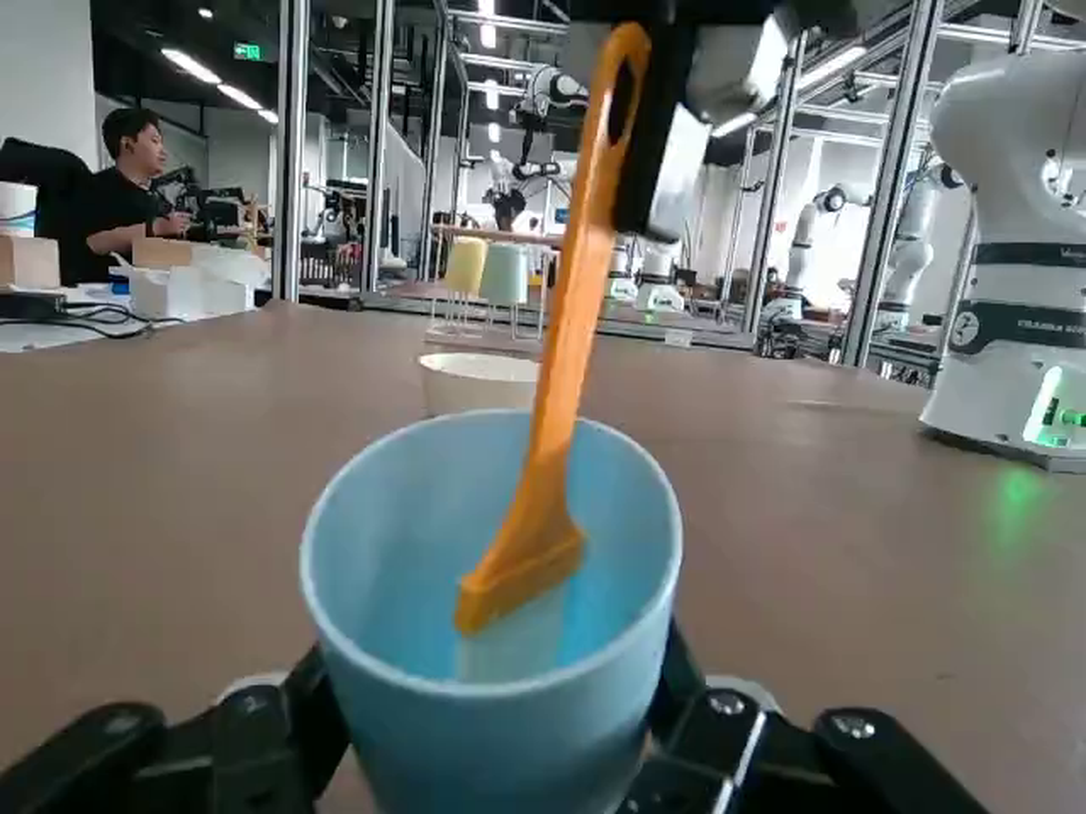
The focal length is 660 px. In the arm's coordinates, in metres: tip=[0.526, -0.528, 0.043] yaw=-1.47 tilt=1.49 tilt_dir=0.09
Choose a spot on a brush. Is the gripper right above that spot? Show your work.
Brush: pixel (560, 355)
Where the gripper would land: (511, 629)
Error right in the picture ~ 0.004 m
Error up in the picture ~ -0.021 m, after correcting for the viewing angle (in raw pixels, the point is above the landing spot)
Picture right, in the arm's axes = (cos(yaw), sin(yaw)) = (cos(-1.47), sin(-1.47)) = (0.101, -0.995)
Picture up, in the arm's axes = (-sin(yaw), cos(yaw)) = (0.995, 0.101)
Move = error right * picture right + error up * picture up = 0.004 * (0.101, -0.995) + (-0.021) * (0.995, 0.101) = (-0.020, -0.006) m
New position = tip + move = (0.526, -0.528) + (-0.020, -0.006) = (0.506, -0.534) m
Length of the move = sqrt((-0.020)**2 + (-0.006)**2) = 0.021 m
Lined up (within 0.02 m)? 0.021 >= 0.02, so no
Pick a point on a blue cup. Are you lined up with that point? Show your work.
Blue cup: pixel (492, 733)
Where the gripper would land: (511, 629)
Error right in the picture ~ 0.000 m
Error up in the picture ~ -0.062 m
Picture right, in the arm's axes = (cos(yaw), sin(yaw)) = (cos(-1.47), sin(-1.47)) = (0.101, -0.995)
Picture up, in the arm's axes = (-sin(yaw), cos(yaw)) = (0.995, 0.101)
Move = error right * picture right + error up * picture up = 0.000 * (0.101, -0.995) + (-0.062) * (0.995, 0.101) = (-0.062, -0.006) m
New position = tip + move = (0.526, -0.528) + (-0.062, -0.006) = (0.464, -0.534) m
Length of the move = sqrt((-0.062)**2 + (-0.006)**2) = 0.062 m
Lined up (within 0.02 m)? 0.062 >= 0.02, so no
